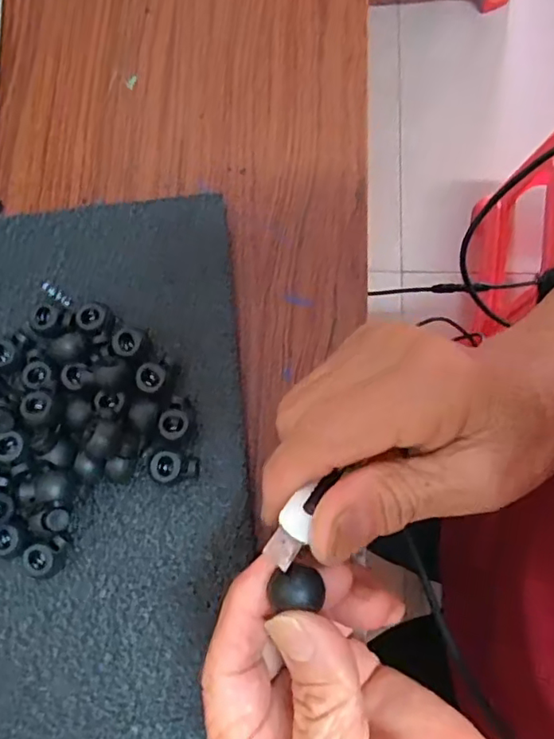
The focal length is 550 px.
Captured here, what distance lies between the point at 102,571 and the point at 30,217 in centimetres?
18.5

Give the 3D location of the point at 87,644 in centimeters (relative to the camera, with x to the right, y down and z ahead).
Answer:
(-8.4, 12.2, 24.5)

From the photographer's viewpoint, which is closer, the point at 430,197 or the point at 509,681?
the point at 509,681

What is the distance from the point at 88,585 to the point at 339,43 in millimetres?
316

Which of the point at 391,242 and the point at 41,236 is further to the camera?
the point at 391,242

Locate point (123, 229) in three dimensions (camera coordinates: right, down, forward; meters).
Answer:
(-0.079, -0.072, 0.285)

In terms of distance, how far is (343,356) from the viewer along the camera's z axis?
0.671 feet

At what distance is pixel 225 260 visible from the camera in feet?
0.934

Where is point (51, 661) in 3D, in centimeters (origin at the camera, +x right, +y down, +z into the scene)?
(-10.0, 12.9, 24.4)

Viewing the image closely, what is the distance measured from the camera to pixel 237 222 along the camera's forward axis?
0.961 ft

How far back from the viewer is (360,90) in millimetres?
308

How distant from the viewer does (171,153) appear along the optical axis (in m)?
0.306

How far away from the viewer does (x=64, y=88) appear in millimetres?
316

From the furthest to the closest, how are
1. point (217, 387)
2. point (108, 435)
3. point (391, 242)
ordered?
point (391, 242) > point (217, 387) > point (108, 435)

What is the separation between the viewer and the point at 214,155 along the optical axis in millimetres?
306

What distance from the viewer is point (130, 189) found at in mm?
305

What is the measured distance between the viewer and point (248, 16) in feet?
1.049

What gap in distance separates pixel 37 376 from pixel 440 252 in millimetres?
692

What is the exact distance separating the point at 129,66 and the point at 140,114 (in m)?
0.031

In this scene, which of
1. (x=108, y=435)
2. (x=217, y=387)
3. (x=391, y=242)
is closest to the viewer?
(x=108, y=435)

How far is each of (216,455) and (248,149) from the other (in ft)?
0.557

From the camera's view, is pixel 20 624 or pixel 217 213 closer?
pixel 20 624

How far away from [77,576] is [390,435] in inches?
6.60
